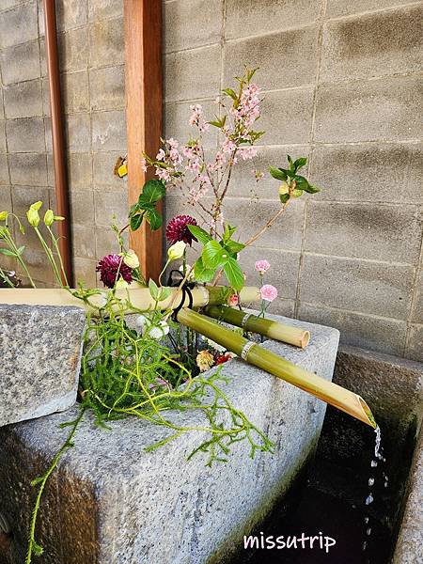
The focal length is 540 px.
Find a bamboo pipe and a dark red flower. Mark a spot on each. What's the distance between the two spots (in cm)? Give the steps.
Bamboo pipe: pixel (279, 367), depth ~ 93.0 cm
Dark red flower: pixel (113, 270), depth ~ 100.3 cm
Difference in the image plane ~ 34.5 cm
Depth difference = 100.3 - 93.0 = 7.3 cm
Straight-line distance = sqrt(difference in the image plane**2 + depth difference**2) = sqrt(34.5**2 + 7.3**2) = 35.3 cm
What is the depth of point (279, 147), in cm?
135.5
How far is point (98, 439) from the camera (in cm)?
73.9
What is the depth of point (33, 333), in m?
0.715
